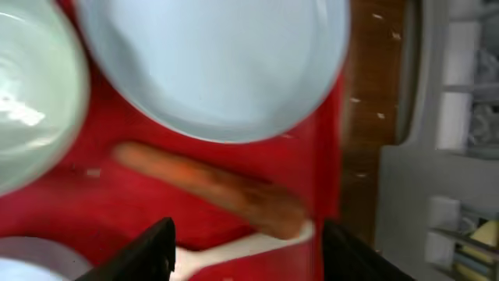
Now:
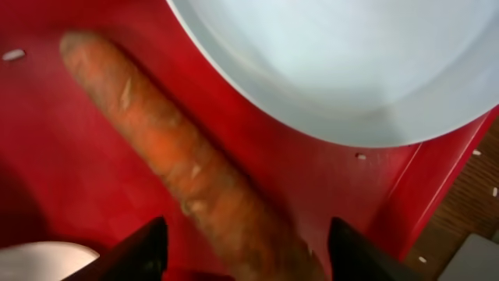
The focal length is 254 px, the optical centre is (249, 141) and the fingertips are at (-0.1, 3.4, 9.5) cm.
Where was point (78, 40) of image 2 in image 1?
[125, 146]
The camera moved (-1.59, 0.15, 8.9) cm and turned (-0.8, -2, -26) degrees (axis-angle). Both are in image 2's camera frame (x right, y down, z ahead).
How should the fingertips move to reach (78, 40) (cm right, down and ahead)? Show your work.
In image 1: (125, 146)
Lens distortion: small
Without the rotation = (125, 146) rotated by (0.8, 2, 26) degrees = (146, 90)
Disparity in x = 146 - 78 = 68 px
Pixels from centre = 146 - 249 = -103 px
Depth = (focal length · move right - pixels from centre · move ahead) / disparity = (254 · (-1.59) - (-103) · 8.9) / 68 = (-403.86 - (-916.7)) / 68 = 512.84 / 68 = 7.5 cm
Right of the camera = (x - centre x) · depth / focal length = (78 - 249) · 7.5 / 254 = -5.0 cm
Down from the camera = (y - centre y) · depth / focal length = (40 - 141) · 7.5 / 254 = -3.0 cm
From the fingertips = (right, down, depth) - fingertips = (-5.0, -3.0, 7.5) - (-0.1, 3.4, 9.5) = (-4.9, -6.4, -2.0) cm
If I closed now, would that point be between the fingertips? no
